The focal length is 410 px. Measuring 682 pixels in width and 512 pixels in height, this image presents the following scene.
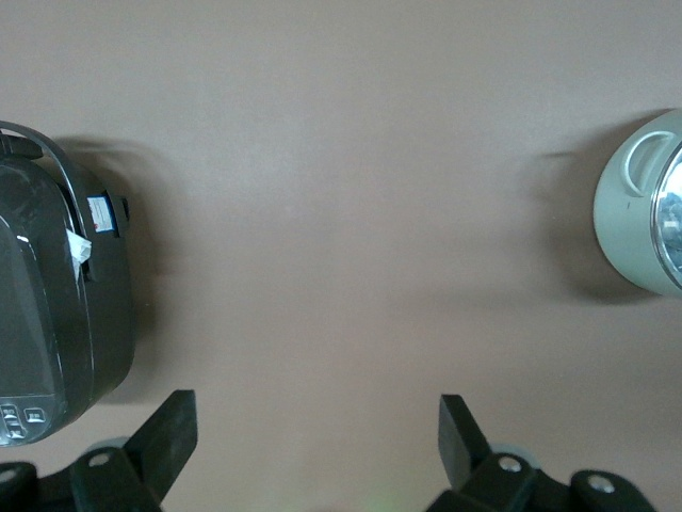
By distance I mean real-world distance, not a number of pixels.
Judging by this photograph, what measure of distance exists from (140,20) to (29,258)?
361 millimetres

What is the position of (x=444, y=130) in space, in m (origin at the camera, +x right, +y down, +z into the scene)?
(0.140, -0.181, 0.575)

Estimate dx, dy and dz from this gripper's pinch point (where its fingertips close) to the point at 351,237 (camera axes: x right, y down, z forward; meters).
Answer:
(0.020, -0.096, 0.439)

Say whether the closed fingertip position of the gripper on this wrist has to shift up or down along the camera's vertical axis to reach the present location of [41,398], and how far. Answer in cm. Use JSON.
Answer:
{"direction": "down", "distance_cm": 9.5}

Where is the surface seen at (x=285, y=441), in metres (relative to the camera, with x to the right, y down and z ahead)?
(-0.096, 0.290, 0.663)

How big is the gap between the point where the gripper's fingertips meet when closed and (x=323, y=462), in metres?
0.566

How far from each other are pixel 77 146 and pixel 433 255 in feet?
1.799

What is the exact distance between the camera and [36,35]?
583mm

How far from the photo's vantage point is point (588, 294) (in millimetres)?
601

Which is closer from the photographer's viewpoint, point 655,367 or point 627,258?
point 627,258

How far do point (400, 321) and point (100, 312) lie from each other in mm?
405

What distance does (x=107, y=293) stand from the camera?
20.84 inches

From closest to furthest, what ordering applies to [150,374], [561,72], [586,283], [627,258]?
1. [627,258]
2. [561,72]
3. [586,283]
4. [150,374]

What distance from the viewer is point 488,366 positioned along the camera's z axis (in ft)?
2.051

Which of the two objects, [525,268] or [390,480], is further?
[390,480]

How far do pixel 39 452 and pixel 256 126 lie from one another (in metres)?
0.652

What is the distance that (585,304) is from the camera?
603mm

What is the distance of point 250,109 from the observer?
0.584 meters

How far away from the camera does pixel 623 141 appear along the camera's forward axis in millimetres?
566

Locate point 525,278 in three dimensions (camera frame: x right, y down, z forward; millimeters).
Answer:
(265, 27, 601)

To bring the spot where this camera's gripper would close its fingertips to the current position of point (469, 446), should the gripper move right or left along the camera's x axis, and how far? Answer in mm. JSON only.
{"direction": "right", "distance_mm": 46}

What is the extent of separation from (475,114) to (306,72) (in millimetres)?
243

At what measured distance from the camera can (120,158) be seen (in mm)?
604

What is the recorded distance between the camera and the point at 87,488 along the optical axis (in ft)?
0.306

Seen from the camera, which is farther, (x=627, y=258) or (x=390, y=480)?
(x=390, y=480)

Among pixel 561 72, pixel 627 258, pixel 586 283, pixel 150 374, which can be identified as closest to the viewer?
pixel 627 258

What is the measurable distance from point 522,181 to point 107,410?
738mm
